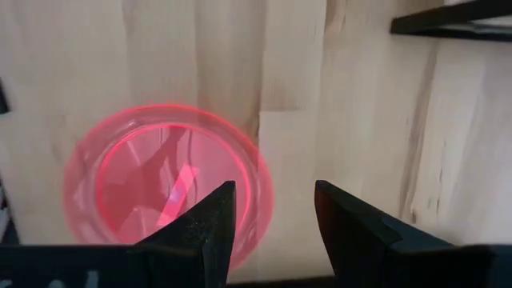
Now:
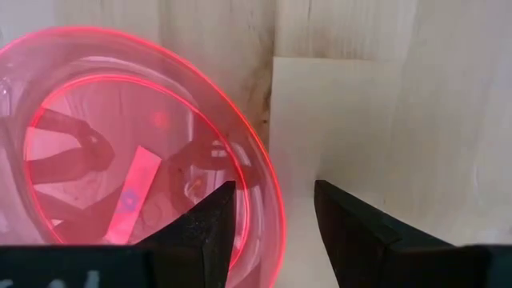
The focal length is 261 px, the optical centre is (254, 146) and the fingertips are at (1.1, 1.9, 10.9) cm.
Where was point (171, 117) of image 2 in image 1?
[205, 144]
